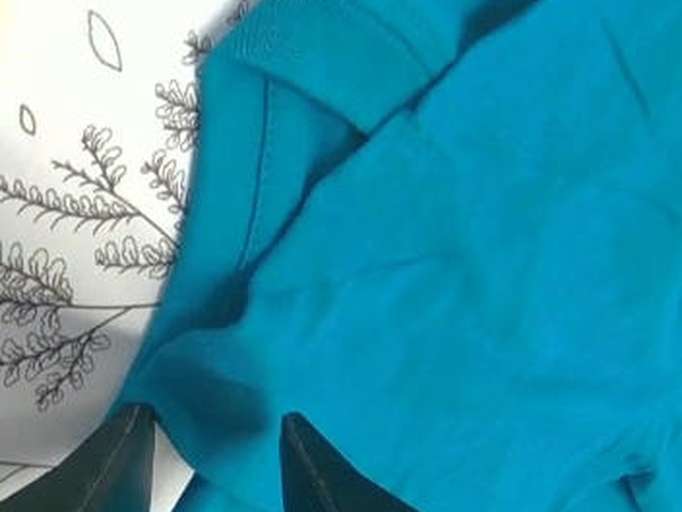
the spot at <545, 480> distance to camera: 9.4 in.
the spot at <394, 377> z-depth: 7.2 in.
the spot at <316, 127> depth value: 5.8 in.
